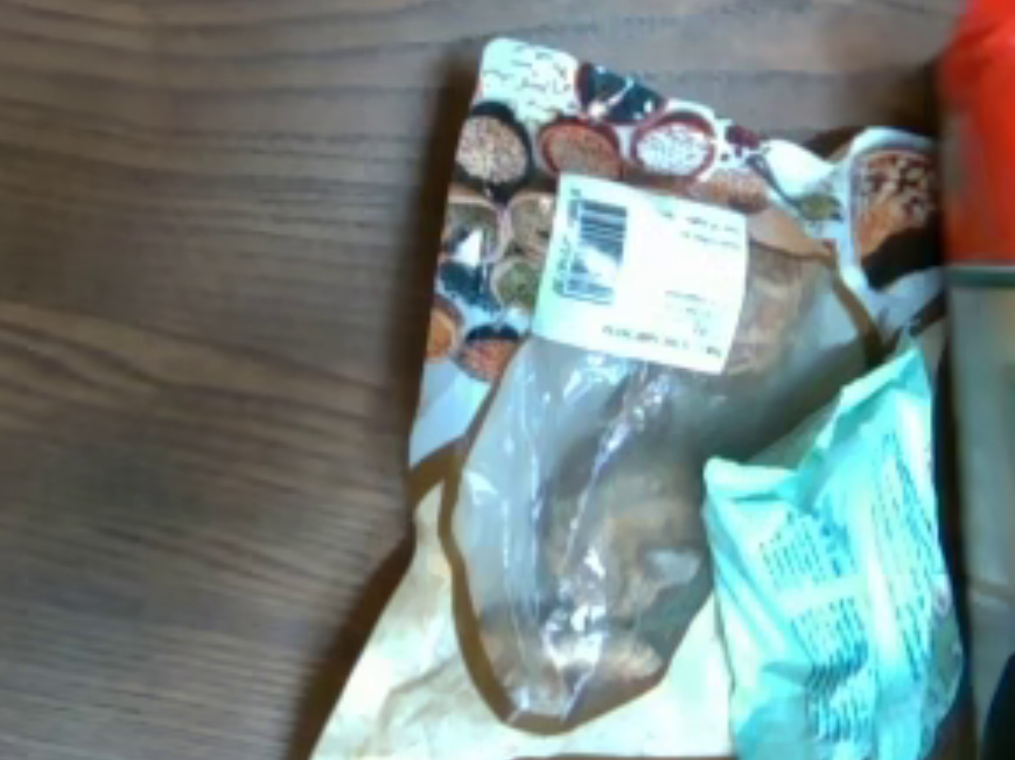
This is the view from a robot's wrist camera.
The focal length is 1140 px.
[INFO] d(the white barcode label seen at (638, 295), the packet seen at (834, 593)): 8.6 cm
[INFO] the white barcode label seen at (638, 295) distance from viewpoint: 27.5 cm
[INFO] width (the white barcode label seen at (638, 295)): 4.9 cm
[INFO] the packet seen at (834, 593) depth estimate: 27.4 cm
